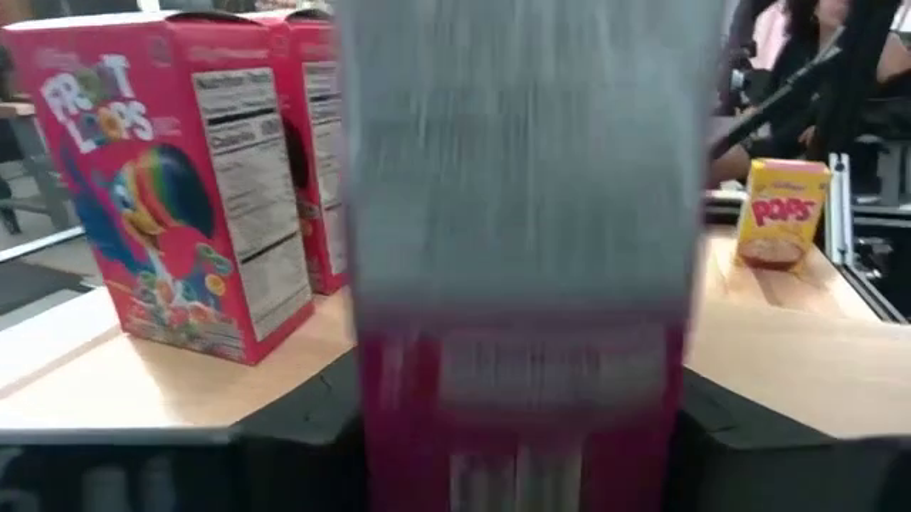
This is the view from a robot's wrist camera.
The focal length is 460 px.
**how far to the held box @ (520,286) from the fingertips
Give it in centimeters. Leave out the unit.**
5.8

